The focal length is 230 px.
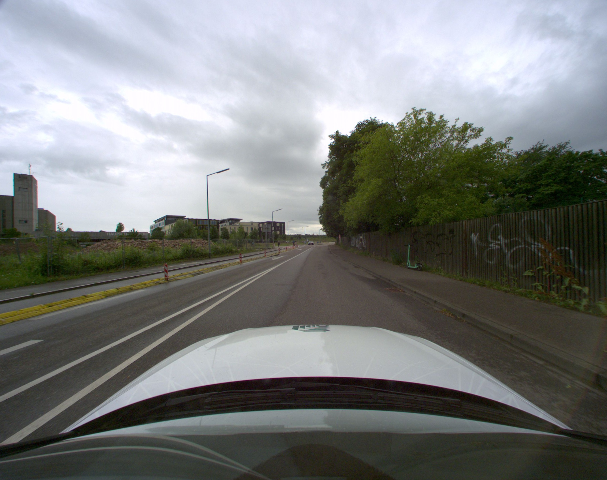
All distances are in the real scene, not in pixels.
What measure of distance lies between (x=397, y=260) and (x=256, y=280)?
774 centimetres

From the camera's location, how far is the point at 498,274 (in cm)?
663

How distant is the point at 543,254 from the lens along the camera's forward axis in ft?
16.1

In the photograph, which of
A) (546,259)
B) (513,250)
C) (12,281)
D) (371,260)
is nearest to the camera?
(546,259)

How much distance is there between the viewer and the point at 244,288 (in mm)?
7658

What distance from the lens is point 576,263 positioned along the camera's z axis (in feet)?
15.3

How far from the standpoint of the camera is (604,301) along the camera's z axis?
365cm

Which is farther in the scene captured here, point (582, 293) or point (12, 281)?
point (12, 281)

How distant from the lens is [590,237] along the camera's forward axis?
4405mm

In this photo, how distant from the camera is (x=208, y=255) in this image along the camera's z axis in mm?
23605

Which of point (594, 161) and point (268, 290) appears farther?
point (594, 161)

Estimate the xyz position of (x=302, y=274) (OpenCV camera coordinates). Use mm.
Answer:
(-253, 1671, 10852)

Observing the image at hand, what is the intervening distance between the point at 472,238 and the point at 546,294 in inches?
135

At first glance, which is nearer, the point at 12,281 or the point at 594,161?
the point at 12,281

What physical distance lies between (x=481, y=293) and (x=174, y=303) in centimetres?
784

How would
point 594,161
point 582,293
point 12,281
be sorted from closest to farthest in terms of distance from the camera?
point 582,293 → point 12,281 → point 594,161

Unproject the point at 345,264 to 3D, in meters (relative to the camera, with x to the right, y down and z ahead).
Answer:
(2.52, 1.70, 15.32)

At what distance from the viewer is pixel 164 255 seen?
1748 cm

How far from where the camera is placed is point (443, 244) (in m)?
9.28

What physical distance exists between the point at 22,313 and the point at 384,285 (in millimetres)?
9775

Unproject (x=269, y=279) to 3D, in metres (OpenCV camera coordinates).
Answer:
(-1.60, 1.67, 9.47)

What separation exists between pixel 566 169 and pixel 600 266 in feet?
186

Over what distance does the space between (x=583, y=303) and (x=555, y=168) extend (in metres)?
52.3
